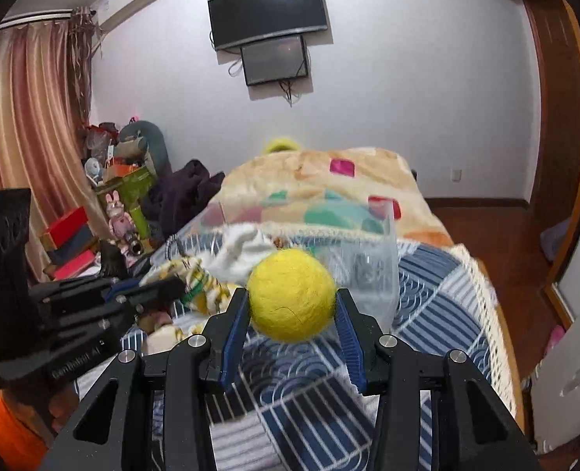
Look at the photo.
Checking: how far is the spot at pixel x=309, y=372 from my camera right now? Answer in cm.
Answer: Its depth is about 19.1 centimetres.
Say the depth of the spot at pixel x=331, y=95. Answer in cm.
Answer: The spot at pixel x=331, y=95 sits about 133.9 centimetres away.
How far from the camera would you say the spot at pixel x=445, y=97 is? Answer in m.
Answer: I'd say 1.184 metres.
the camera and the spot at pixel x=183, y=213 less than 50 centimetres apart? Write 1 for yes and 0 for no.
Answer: 0
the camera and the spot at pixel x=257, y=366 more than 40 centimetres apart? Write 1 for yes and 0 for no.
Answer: 0
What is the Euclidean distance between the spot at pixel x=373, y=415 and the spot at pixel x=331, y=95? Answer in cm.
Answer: It comes to 159.5 centimetres.
